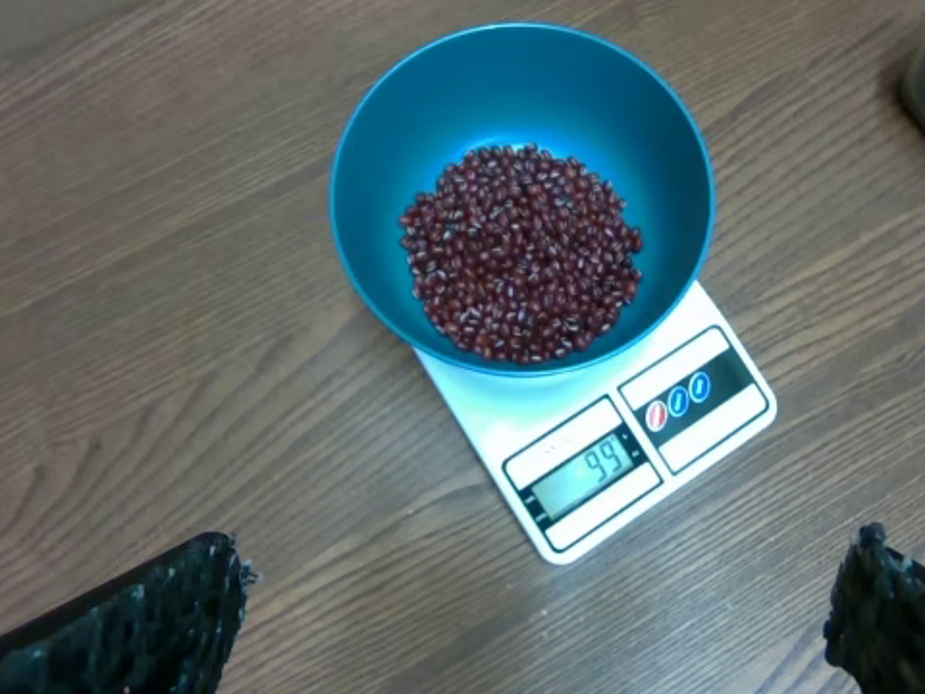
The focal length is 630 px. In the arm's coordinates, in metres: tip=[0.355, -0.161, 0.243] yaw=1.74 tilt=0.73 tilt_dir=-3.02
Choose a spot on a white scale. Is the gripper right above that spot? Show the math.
White scale: pixel (596, 436)
Spot straight below the gripper: (526, 538)
Offset right in the image ≈ 0.036 m
Offset up in the image ≈ 0.052 m
Image right, in the arm's axes = (cos(yaw), sin(yaw)) = (cos(1.74), sin(1.74)) = (-0.168, 0.986)
Image up, in the arm's axes = (-sin(yaw), cos(yaw)) = (-0.986, -0.168)
Move = offset right × image right + offset up × image up = 0.036 × (-0.168, 0.986) + 0.052 × (-0.986, -0.168) = (-0.057, 0.027) m
Goal = tip + move = (0.355, -0.161) + (-0.057, 0.027) = (0.298, -0.134) m
Distance to move = √((-0.057)² + 0.027²) = 0.063 m
Lined up (within 0.02 m)? 0.063 ≥ 0.02, so no
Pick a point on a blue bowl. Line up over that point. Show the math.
Blue bowl: pixel (515, 85)
Spot straight below the gripper: (526, 538)
Offset right in the image ≈ -0.011 m
Offset up in the image ≈ 0.222 m
Image right, in the arm's axes = (cos(yaw), sin(yaw)) = (cos(1.74), sin(1.74)) = (-0.168, 0.986)
Image up, in the arm's axes = (-sin(yaw), cos(yaw)) = (-0.986, -0.168)
Move = offset right × image right + offset up × image up = -0.011 × (-0.168, 0.986) + 0.222 × (-0.986, -0.168) = (-0.217, -0.048) m
Goal = tip + move = (0.355, -0.161) + (-0.217, -0.048) = (0.138, -0.209) m
Distance to move = √((-0.217)² + (-0.048)²) = 0.222 m
Lined up to begin with (within 0.02 m)? 0.222 ≥ 0.02, so no
